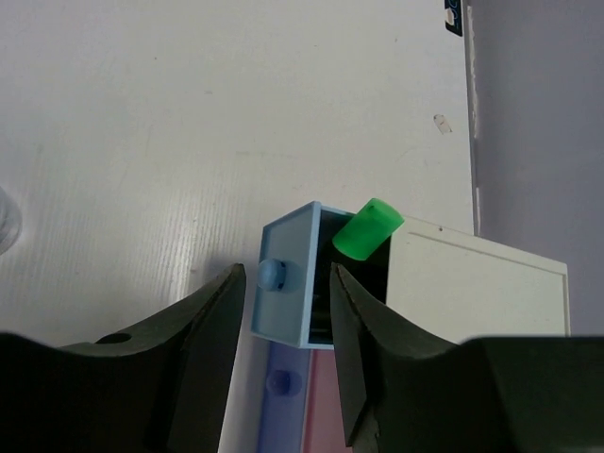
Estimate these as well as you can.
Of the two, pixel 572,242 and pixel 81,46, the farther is pixel 572,242.
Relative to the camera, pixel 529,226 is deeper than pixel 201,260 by 14.6 centimetres.
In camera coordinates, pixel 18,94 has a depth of 27.5 centimetres.
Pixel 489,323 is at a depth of 23.4 centimetres.
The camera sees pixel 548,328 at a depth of 26.4 centimetres.
